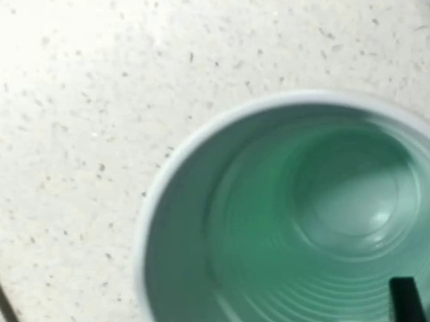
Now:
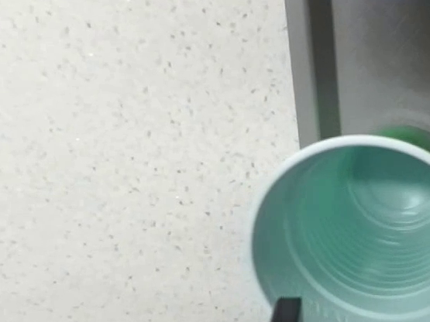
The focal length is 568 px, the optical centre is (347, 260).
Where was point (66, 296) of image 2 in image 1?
out of view
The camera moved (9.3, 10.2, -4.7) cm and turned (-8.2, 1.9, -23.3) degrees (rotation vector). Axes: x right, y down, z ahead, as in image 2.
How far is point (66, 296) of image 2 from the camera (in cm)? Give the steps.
Same point in image 1: out of view, so can't triangulate
Depth by eye ≈ 38.0 cm
